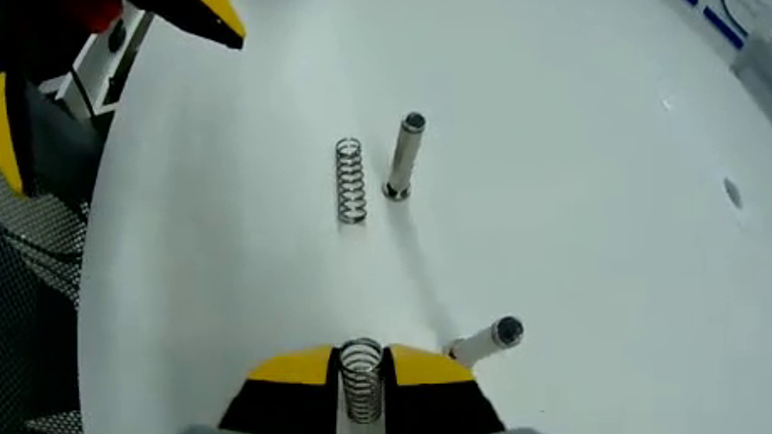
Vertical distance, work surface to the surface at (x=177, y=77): 0.000 metres.
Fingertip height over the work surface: 0.033 metres.
